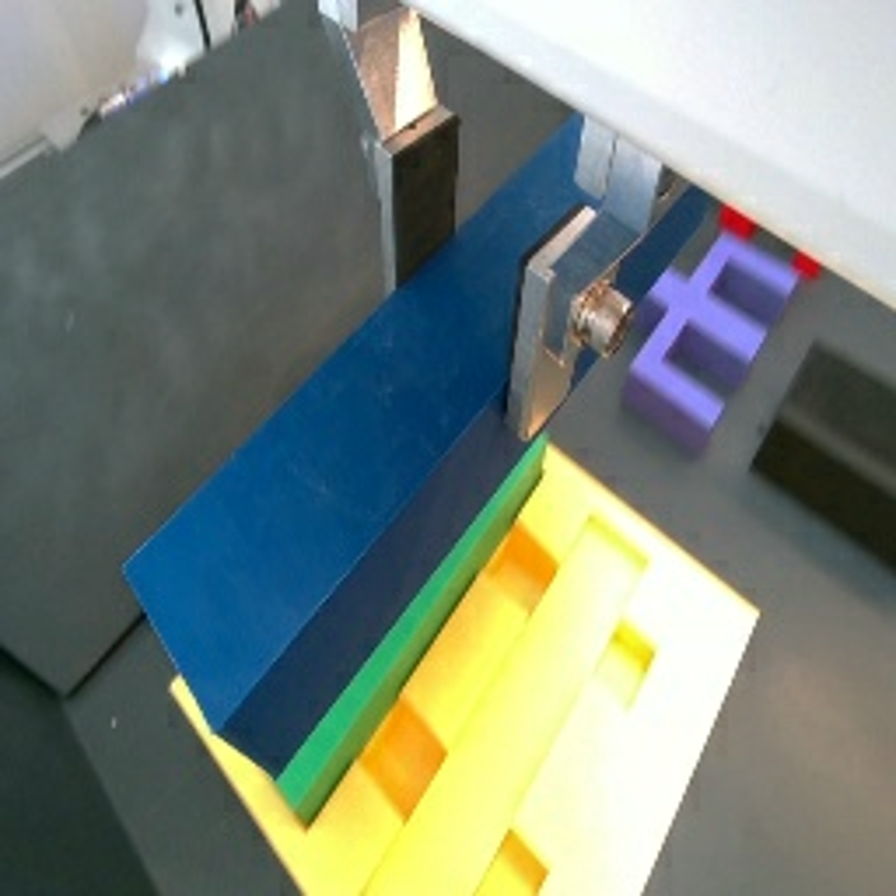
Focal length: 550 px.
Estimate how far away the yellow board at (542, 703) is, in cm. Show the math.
Real size ≈ 25.6 cm
Endpoints: (284, 864), (727, 588)
Size in pixels = √((727 - 284)² + (864 - 588)²) = 522 px
Depth = focal length · real size / size in pixels = 550 · 25.6 / 522 = 27.0 cm
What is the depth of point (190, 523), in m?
0.134
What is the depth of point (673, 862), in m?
0.296
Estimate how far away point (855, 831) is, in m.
0.298
